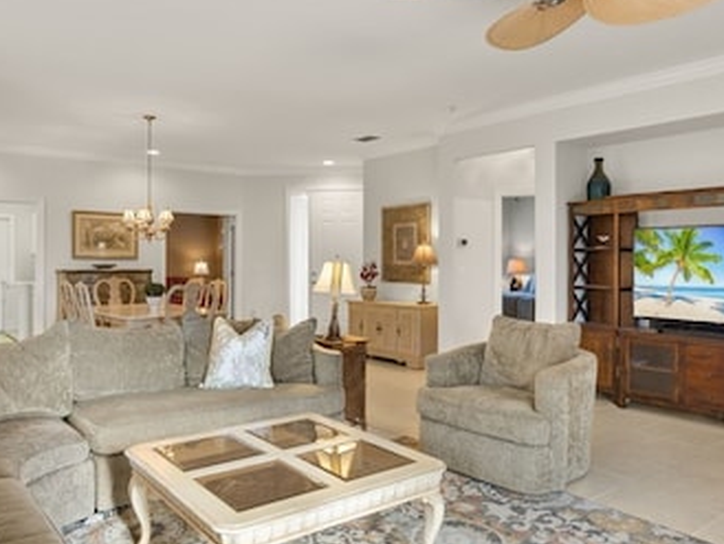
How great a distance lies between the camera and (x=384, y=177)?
7.62 meters

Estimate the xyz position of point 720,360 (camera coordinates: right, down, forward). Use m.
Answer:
(2.59, 0.64, 4.58)

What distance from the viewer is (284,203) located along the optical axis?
916cm

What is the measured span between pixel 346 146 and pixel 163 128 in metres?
2.05

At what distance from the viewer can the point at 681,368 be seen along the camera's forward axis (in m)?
4.78

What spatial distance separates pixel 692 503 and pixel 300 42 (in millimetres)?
3335

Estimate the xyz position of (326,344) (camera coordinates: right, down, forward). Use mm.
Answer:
(-247, 489, 4154)

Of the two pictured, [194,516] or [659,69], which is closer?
[194,516]

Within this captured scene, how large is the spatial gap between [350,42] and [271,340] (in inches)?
74.5

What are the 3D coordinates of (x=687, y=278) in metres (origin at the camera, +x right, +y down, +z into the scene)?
(2.54, 0.05, 4.93)

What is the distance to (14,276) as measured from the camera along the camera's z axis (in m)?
7.93

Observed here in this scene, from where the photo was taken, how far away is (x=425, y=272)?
7125 millimetres

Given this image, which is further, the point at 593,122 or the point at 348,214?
the point at 348,214

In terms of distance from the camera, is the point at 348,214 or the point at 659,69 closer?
the point at 659,69

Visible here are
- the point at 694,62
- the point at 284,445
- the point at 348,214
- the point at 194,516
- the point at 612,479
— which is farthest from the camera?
the point at 348,214

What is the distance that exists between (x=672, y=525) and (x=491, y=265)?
3962 millimetres

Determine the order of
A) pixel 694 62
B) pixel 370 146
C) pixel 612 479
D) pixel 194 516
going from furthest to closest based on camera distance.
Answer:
pixel 370 146
pixel 694 62
pixel 612 479
pixel 194 516

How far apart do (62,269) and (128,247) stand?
84 centimetres

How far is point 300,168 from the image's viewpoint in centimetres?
882

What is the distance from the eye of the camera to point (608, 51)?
403 centimetres

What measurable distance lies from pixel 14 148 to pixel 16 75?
10.1 ft

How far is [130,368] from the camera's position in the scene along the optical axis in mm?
3465

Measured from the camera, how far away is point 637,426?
459 cm
